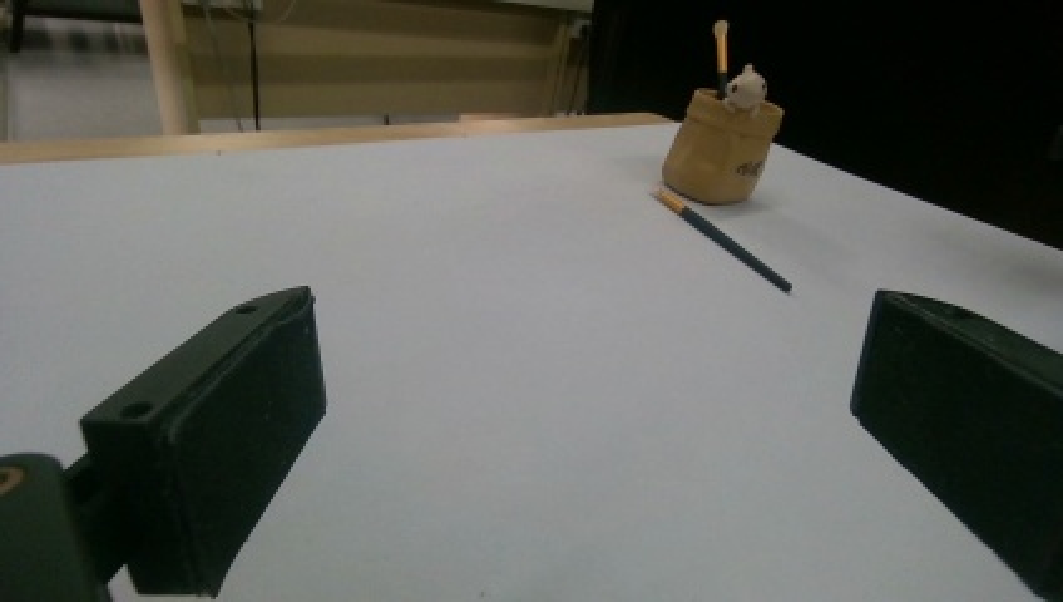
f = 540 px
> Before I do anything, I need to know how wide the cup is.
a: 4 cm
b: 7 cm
b
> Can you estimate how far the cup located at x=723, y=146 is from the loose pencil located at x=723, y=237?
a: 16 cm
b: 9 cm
b
